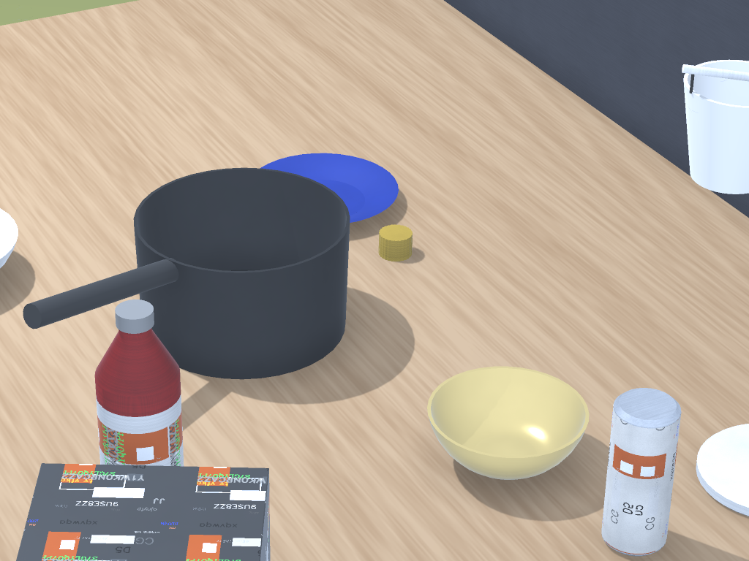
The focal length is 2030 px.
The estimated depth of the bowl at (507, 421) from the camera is 6 ft.
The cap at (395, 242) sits 7 ft from the camera.
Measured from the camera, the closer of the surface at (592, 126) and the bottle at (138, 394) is the bottle at (138, 394).
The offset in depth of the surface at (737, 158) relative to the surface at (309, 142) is -2 ft.
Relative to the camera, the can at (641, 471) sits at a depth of 5 ft.
